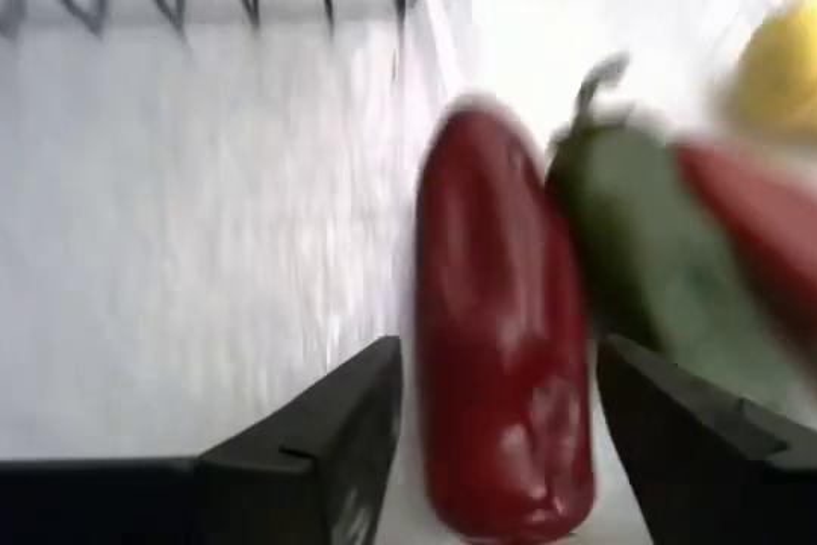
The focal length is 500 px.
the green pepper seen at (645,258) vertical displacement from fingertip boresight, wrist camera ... 11 millimeters up
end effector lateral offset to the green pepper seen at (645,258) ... 44 millimeters right
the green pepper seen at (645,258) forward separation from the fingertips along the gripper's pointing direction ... 36 millimeters
